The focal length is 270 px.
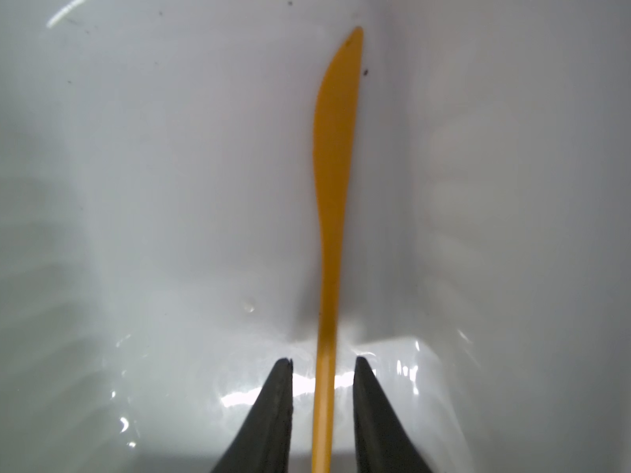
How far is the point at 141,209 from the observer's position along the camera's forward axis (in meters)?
0.102

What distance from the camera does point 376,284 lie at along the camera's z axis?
101mm

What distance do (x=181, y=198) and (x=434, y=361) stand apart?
111 mm

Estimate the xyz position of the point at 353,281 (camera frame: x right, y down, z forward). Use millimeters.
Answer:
(15, 16, 102)

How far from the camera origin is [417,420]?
4.31 inches

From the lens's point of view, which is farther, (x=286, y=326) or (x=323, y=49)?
(x=286, y=326)

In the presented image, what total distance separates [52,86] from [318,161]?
96 millimetres

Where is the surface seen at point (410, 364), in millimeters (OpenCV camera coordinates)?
(38, 47, 105)

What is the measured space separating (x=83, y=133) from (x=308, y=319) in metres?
0.105

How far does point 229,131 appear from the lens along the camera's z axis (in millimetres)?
93

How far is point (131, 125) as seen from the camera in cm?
9.5

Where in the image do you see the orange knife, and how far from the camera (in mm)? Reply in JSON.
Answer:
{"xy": [333, 163], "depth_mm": 91}

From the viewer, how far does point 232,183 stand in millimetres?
98

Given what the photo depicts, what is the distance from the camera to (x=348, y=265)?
101mm

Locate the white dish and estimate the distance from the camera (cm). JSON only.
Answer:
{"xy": [114, 184], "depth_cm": 10.0}

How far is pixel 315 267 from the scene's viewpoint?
102 millimetres

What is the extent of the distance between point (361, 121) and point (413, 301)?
0.208ft
